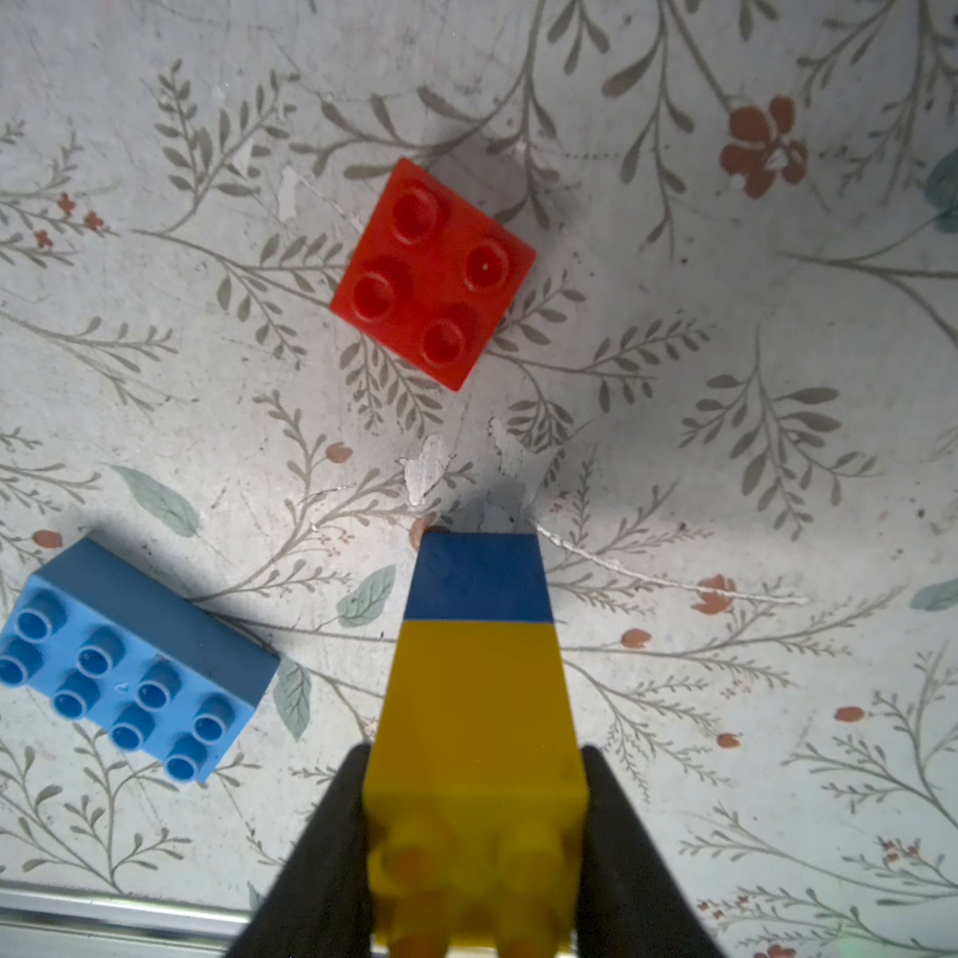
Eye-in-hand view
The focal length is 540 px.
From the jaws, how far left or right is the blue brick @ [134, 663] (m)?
left: 0.091 metres
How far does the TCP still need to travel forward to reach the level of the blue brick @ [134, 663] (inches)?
1.6 inches
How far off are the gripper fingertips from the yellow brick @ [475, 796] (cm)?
2.2 centimetres
